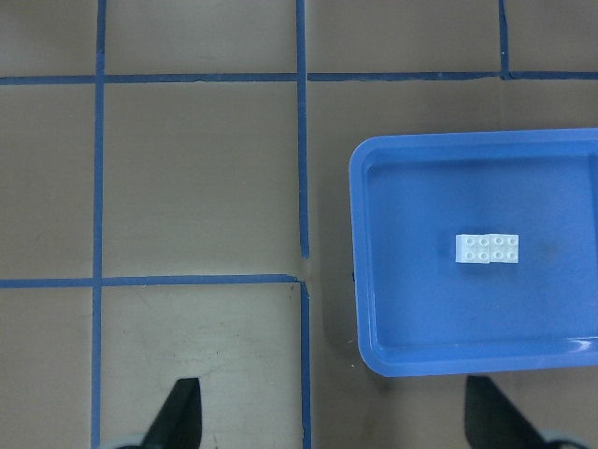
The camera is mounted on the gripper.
1. So is pixel (258, 358) further from the camera than 15 inches, would you say? (yes/no)
yes
2. How far back from the lens is pixel (59, 162), in inches?
20.1 inches
3. I'd like the distance from the camera to pixel (121, 323). Use inches.
19.7 inches
